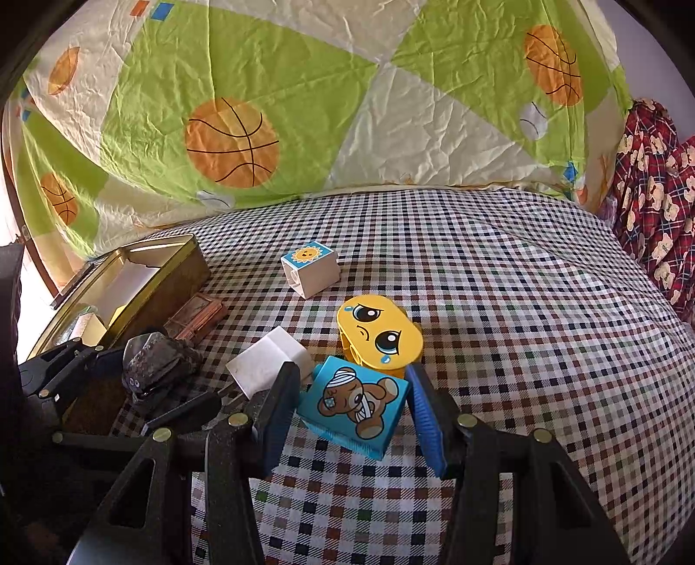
<question>Let me know the depth of the blue bear block. Measure in centimetres.</question>
<answer>9.7 cm</answer>
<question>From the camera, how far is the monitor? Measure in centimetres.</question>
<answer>No monitor visible</answer>
